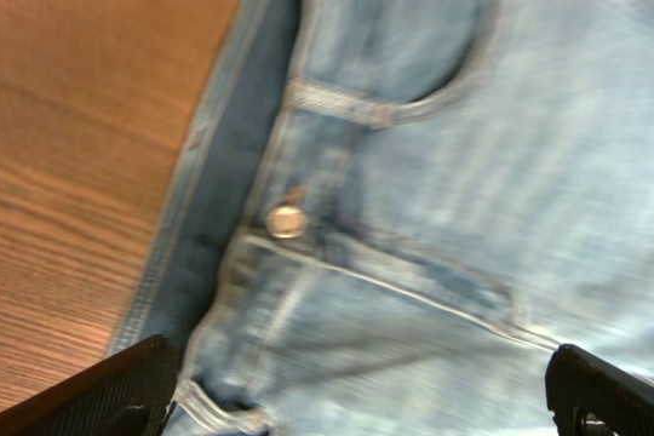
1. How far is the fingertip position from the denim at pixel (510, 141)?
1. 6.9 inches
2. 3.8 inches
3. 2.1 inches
1. 6.9 inches
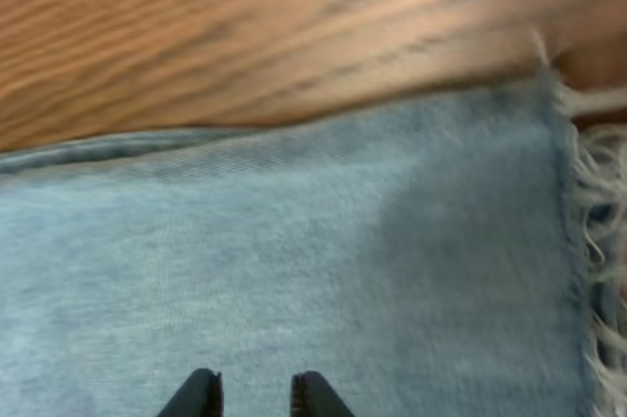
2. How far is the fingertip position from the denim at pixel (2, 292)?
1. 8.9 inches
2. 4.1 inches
1. 8.9 inches
